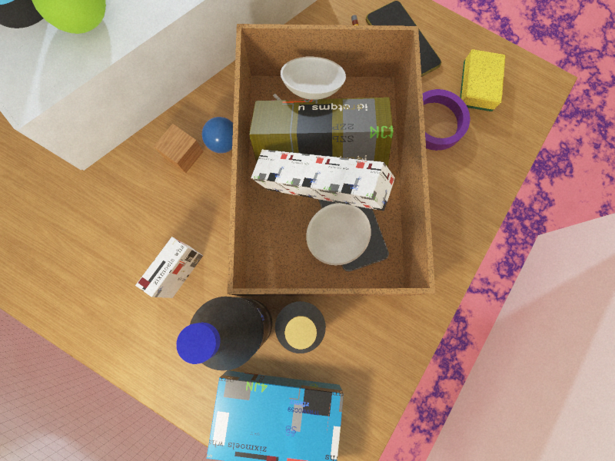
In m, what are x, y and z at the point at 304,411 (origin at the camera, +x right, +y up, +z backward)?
(-0.004, -0.240, -0.514)

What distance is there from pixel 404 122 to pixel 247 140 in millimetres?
249

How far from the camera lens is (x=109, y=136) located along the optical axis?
60.9cm

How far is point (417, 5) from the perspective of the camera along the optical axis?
0.70 metres

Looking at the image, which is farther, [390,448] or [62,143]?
[390,448]

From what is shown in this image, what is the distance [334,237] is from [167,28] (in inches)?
14.60

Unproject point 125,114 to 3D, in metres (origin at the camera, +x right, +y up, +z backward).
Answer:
(-0.279, 0.177, -0.595)

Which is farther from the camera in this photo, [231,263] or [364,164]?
[231,263]

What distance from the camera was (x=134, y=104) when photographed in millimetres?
592

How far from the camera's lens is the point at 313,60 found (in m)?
0.58

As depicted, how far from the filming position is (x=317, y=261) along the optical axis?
609mm

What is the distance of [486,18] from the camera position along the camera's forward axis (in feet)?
4.69

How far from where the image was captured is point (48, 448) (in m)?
0.57

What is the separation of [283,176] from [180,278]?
0.728 feet

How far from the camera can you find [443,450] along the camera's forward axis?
1.09m

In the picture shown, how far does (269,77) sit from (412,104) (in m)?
0.25

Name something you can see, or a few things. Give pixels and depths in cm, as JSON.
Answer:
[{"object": "bottle", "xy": [300, 327], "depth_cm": 36.8}, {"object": "box", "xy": [169, 270], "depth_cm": 51.7}, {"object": "ball", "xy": [218, 134], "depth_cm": 59.0}]

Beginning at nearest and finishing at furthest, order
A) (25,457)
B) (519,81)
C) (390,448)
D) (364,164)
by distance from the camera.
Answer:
(364,164) → (25,457) → (519,81) → (390,448)
